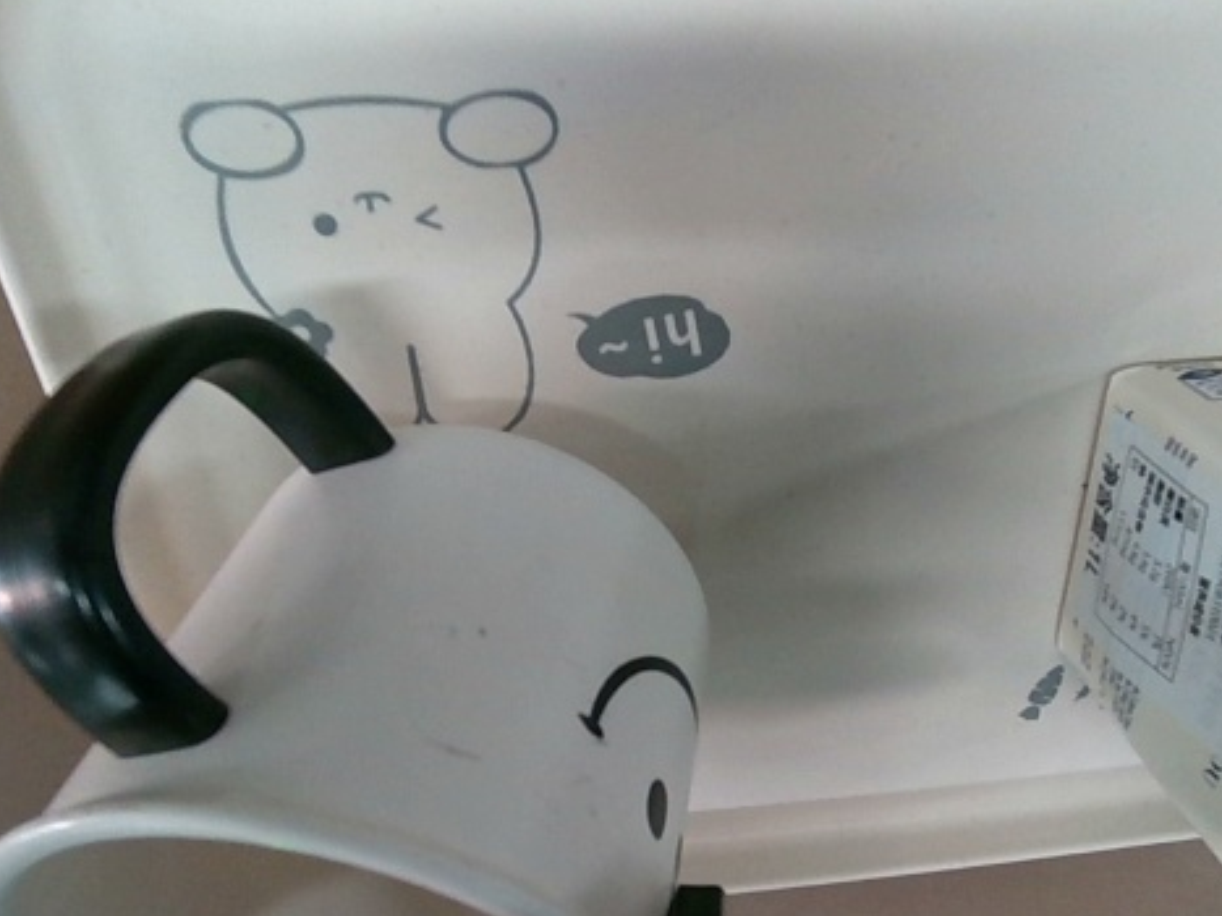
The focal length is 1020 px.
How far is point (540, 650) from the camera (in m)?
0.138
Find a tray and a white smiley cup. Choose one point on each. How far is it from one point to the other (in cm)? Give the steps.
Tray: pixel (783, 221), depth ≈ 18.1 cm
White smiley cup: pixel (388, 791), depth ≈ 11.1 cm
Difference in the image plane ≈ 9.8 cm
Depth difference = 18.1 − 11.1 = 7.0 cm
Total distance = √(difference in the image plane² + depth difference²) = √(9.8² + 7.0²) = 12.0 cm
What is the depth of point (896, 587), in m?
0.226
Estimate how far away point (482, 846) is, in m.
0.113
